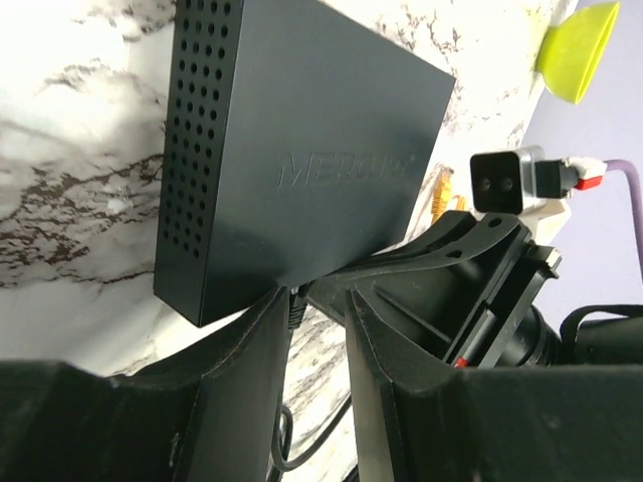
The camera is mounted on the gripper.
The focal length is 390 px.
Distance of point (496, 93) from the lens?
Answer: 0.389 m
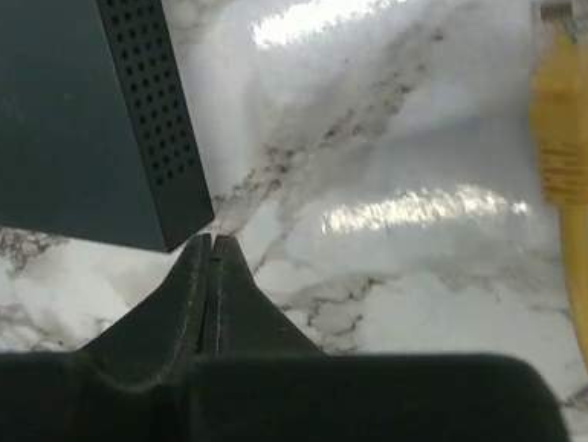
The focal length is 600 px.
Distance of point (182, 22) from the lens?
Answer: 0.176 m
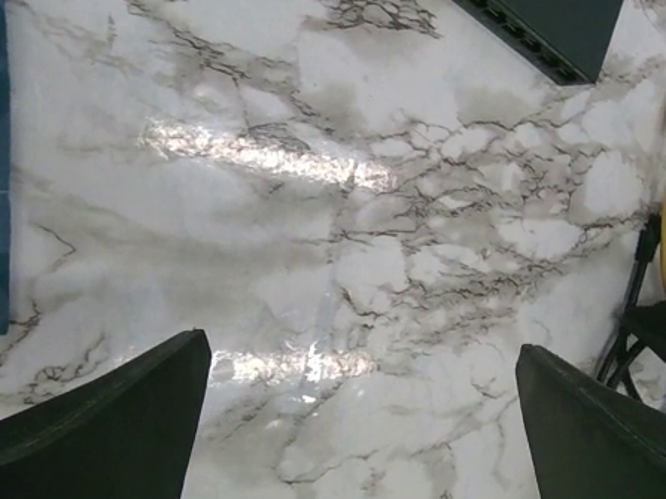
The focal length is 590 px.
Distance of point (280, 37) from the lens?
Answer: 0.250 m
